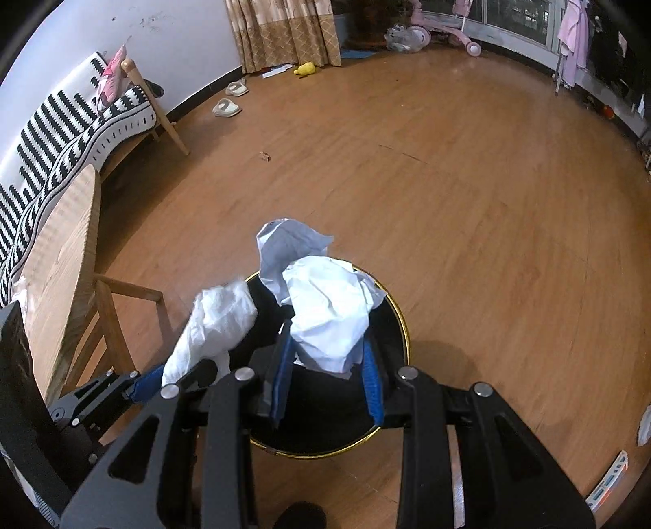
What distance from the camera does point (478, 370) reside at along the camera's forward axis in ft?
1.37

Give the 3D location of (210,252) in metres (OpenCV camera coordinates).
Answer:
(-0.343, -0.044, 0.685)

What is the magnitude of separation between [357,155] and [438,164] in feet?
0.87

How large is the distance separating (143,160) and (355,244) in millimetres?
1523

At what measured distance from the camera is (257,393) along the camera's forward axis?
71mm

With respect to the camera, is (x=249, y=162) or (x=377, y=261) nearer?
(x=377, y=261)

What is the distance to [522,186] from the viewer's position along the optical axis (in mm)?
594

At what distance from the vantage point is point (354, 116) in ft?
2.91

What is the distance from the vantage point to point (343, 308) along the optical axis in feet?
0.35

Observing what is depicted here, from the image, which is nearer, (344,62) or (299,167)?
(299,167)

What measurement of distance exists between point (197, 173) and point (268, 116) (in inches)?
17.15

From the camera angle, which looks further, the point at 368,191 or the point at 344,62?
the point at 344,62

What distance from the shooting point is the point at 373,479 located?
0.36 meters

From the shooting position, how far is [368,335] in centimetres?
10.1

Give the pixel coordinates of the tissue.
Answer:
(215, 321)

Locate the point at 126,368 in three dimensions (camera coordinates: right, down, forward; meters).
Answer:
(-0.366, 0.185, 0.319)

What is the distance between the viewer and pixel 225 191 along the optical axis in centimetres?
80.2

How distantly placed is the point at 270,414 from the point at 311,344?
4.4 cm
